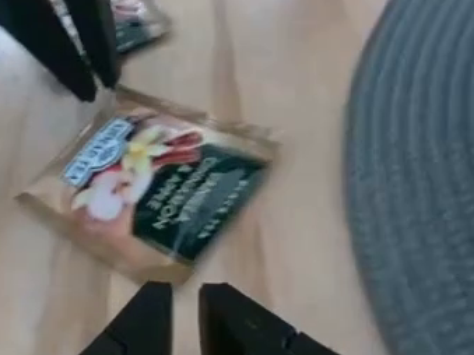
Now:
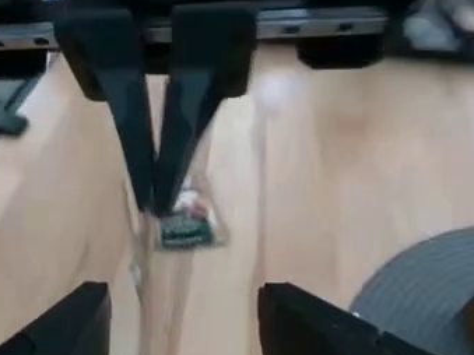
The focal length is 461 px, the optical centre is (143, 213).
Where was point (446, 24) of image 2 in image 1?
out of view
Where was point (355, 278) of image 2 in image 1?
[366, 2]
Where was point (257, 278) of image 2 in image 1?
[216, 60]
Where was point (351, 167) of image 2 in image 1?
out of view
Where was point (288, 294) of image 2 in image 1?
on the gripper
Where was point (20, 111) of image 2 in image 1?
out of view
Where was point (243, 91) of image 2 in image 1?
out of view
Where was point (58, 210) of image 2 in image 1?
out of view
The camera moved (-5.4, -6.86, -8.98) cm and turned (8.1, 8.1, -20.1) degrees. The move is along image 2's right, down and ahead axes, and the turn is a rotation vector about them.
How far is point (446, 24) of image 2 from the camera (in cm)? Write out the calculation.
Match in image 1: out of view, so can't triangulate
Estimated depth ≈ 51.8 cm
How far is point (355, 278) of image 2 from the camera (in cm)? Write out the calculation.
Match in image 1: (366, 2)
Lens distortion: small
Without the rotation = (366, 2) rotated by (-8.1, -8.1, 20.1) degrees = (326, 154)
Shift in y = 154 − 278 = -124 px
Pixels from centre = 154 − 213 = -59 px
Depth = (focal length × move down − pixels from centre × move ahead) ÷ shift = (461 × (-6.86) − (-59) × (-8.98)) ÷ (-124) = (-3162.46 − 529.82) ÷ (-124) = -3692.28 ÷ (-124) = 29.8 cm
